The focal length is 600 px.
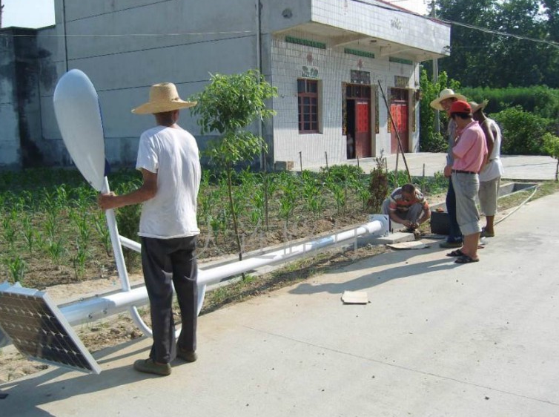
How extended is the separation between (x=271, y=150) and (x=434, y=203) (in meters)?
7.04

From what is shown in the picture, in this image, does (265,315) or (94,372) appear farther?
(265,315)

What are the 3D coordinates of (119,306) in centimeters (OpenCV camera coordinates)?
(-117, 72, 438)

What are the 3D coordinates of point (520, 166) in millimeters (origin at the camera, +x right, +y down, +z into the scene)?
(7940, -1378, 19677)

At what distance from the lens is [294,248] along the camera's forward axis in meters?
6.53

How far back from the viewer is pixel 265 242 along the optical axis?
8278 millimetres

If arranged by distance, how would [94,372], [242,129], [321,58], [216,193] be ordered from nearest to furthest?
[94,372] < [242,129] < [216,193] < [321,58]

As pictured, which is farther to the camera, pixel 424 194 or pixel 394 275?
pixel 424 194

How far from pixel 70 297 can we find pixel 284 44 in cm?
1314

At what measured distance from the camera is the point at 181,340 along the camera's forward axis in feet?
14.1

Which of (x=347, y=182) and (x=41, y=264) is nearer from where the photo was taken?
(x=41, y=264)

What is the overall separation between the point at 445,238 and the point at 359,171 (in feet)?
18.0

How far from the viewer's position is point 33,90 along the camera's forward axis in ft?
75.9

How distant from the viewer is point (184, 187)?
409 centimetres

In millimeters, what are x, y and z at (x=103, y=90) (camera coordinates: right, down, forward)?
(-6346, -4234, 21556)

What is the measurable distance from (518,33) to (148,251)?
60.7 metres

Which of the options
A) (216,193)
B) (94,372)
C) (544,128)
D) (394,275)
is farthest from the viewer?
(544,128)

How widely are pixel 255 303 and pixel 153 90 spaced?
2.48 m

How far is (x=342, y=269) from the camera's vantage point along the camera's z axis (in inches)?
277

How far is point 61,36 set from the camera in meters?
22.5

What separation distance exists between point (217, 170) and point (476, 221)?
883 cm

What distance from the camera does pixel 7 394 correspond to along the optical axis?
387 cm

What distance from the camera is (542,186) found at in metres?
14.0
